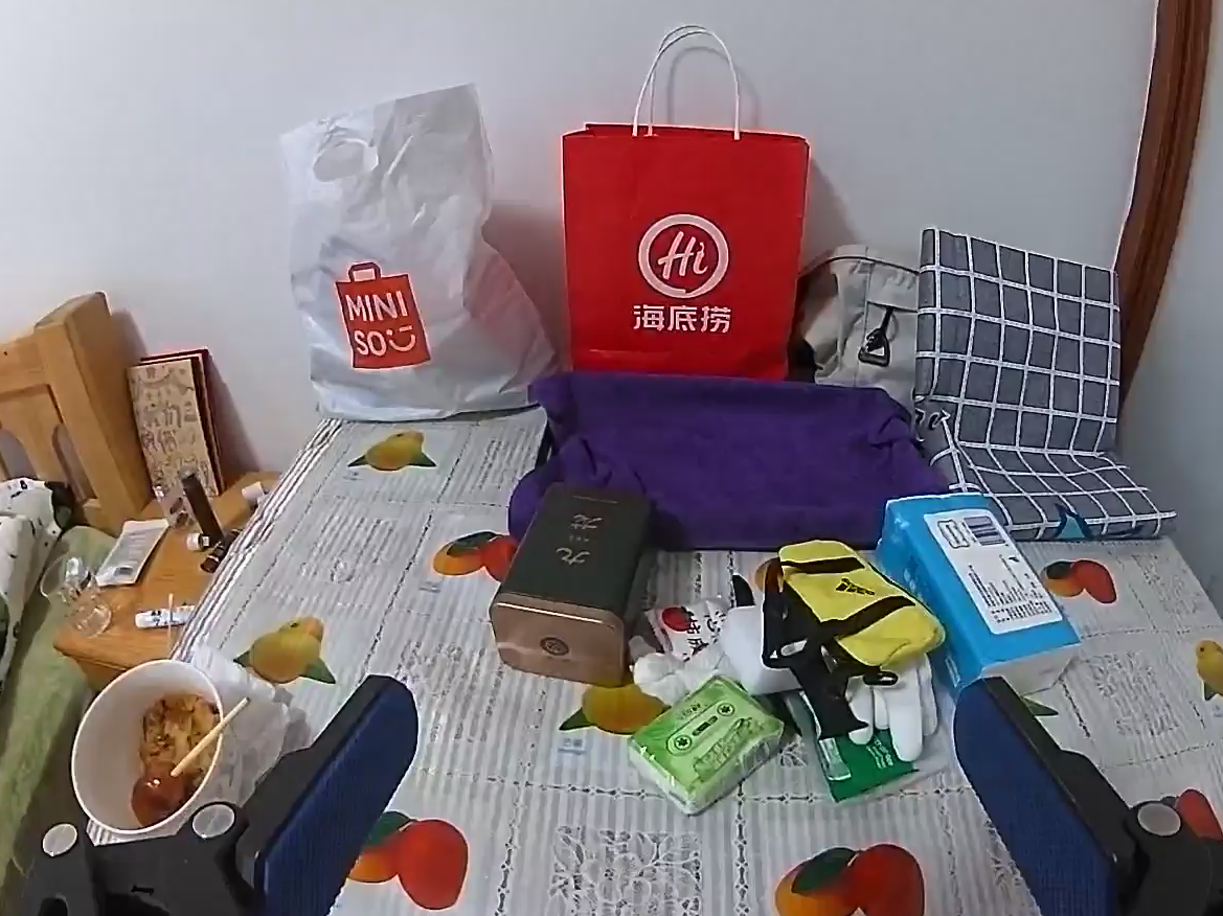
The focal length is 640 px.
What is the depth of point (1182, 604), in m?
0.465
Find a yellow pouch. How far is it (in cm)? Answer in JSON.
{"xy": [855, 614], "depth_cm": 34.6}
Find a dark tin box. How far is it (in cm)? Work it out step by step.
Pixel: (576, 582)
Opposite edges: (508, 572), (639, 595)
Span in the image = √((639 − 508)² + (595 − 572)²) = 133 px
Actual span ≈ 8.1 cm
Distance from the camera = focal length × actual span / span in the image = 640 × 8.1 / 133 = 39.0 cm
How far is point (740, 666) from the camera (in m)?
0.375
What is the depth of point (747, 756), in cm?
33.8
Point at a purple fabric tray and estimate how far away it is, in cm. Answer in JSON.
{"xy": [740, 451], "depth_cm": 59.8}
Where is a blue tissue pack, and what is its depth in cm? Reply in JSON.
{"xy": [975, 582], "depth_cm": 39.7}
